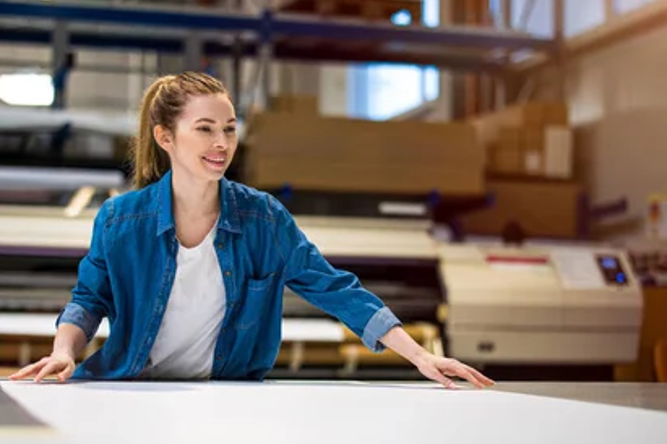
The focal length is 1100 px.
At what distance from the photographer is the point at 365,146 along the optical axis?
4641 millimetres

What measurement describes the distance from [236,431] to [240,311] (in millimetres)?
822

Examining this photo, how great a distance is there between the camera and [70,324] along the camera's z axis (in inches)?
76.2

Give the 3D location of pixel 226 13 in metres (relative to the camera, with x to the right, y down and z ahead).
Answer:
(-0.48, -0.94, 4.96)

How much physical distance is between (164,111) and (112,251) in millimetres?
289

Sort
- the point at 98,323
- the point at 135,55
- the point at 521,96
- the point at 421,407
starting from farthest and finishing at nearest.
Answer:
the point at 135,55 > the point at 521,96 > the point at 98,323 > the point at 421,407

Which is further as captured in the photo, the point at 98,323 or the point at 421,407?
the point at 98,323

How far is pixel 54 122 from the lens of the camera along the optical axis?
455cm

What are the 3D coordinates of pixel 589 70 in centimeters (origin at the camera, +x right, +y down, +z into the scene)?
(131, -78, 572)

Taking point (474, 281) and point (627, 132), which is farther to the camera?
point (627, 132)

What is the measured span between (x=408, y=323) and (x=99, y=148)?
227 centimetres

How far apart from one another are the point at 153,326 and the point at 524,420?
2.62 feet

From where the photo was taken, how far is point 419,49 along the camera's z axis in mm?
5843

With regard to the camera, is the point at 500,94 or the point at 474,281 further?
the point at 500,94

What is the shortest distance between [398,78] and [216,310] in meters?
7.52

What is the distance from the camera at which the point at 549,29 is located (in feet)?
22.5

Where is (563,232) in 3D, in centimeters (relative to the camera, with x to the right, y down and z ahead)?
(111, 5, 538)

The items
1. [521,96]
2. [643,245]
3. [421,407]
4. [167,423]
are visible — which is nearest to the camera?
[167,423]

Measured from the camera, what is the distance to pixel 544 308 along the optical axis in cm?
431

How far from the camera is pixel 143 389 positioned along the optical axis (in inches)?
66.2

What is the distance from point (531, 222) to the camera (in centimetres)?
532

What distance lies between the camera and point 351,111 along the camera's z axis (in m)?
10.1

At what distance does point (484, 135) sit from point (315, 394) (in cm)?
405
